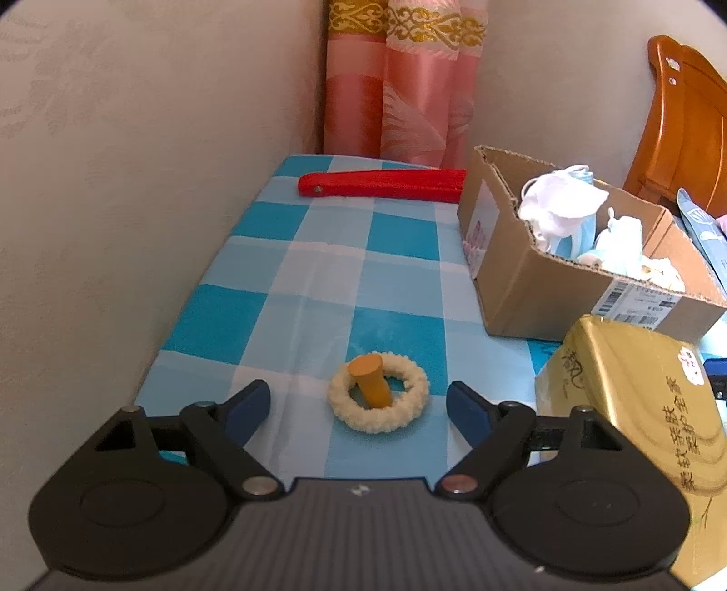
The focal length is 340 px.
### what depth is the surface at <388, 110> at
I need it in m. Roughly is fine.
around 0.41 m

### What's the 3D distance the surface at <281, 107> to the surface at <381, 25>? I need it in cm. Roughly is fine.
around 21 cm

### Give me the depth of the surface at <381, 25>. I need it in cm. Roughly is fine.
around 35 cm

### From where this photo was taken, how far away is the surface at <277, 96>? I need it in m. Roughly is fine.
around 0.29 m

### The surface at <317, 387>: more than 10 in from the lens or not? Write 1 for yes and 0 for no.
0

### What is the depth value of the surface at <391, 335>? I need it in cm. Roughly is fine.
around 19 cm

